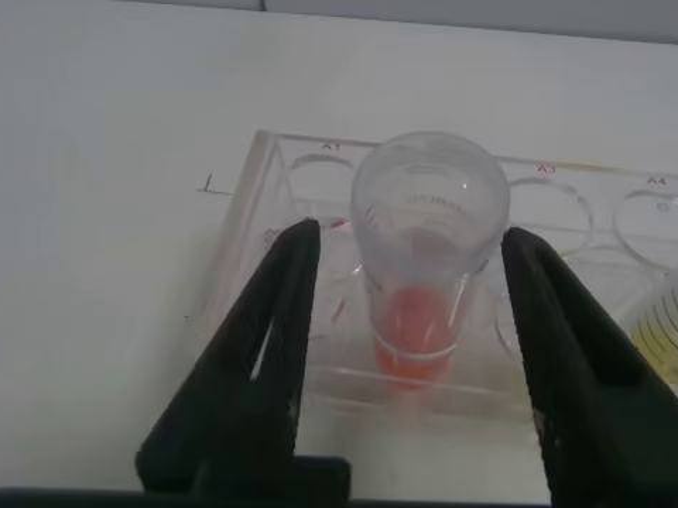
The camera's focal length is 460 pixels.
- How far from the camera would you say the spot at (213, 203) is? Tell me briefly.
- The depth is 0.255 meters.
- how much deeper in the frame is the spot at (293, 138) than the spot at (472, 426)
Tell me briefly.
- It's 0.087 meters farther away.
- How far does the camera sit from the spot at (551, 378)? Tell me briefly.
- Looks like 0.090 meters.
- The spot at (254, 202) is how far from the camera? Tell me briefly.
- About 0.254 meters.
